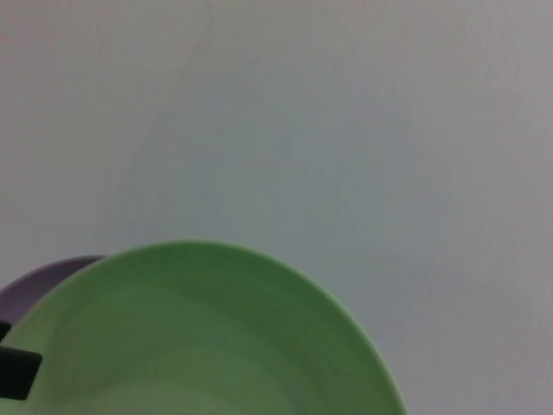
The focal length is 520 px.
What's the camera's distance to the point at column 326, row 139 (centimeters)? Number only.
58.4
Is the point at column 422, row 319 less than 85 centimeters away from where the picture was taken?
Yes
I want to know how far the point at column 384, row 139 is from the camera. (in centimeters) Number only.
58.0
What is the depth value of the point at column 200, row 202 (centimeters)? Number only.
57.3
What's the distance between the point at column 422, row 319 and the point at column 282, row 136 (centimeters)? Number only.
24.6
